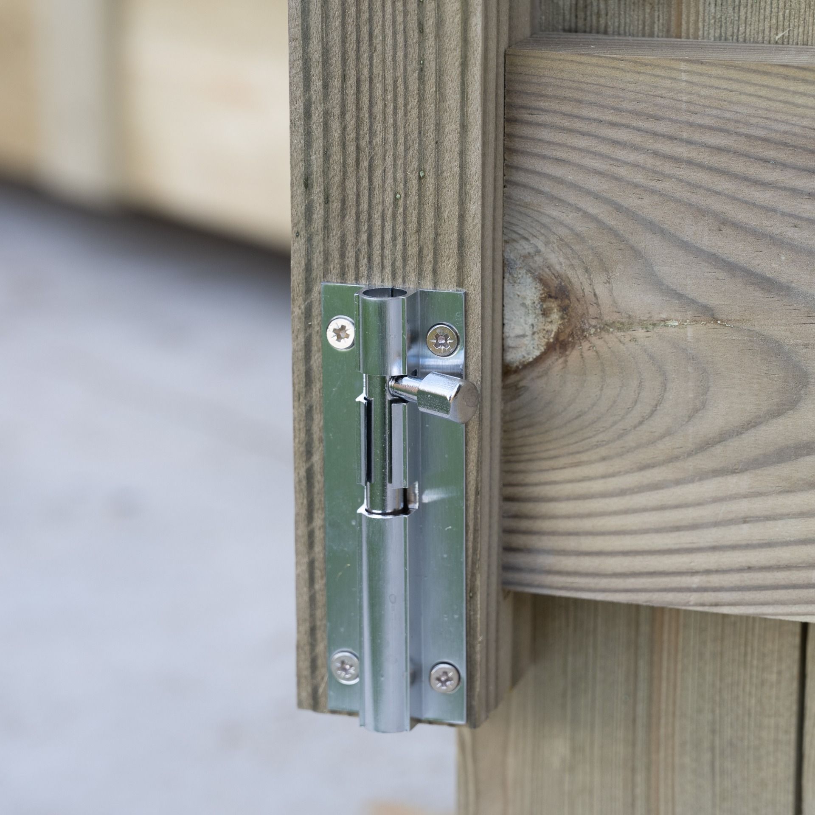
What distance separates the bolt mounting plate at (425, 521) from the camera? Answer in a sentence. -> The depth at the bolt mounting plate at (425, 521) is 432 mm.
Depth reading at the metal latch at (397, 504)? Answer in a sentence. -> Seen from the camera, the metal latch at (397, 504) lies at a depth of 427 mm.
I wonder if pixel (380, 559) is further away from the camera than pixel (563, 688). Write 1 for yes and 0 for no. -> 0
Find the depth of pixel (681, 529). Answer in a sentence. -> From the lens, pixel (681, 529) is about 429 mm away.
What's the depth of pixel (702, 519) in this frame? Answer in a sentence. -> The distance from the camera to pixel (702, 519) comes out to 427 mm.
Quick check: how far is the bolt mounting plate at (425, 521) from the metal latch at (397, 504)? Answer in a sentence. -> From the bolt mounting plate at (425, 521) to the metal latch at (397, 504) it is 9 mm.
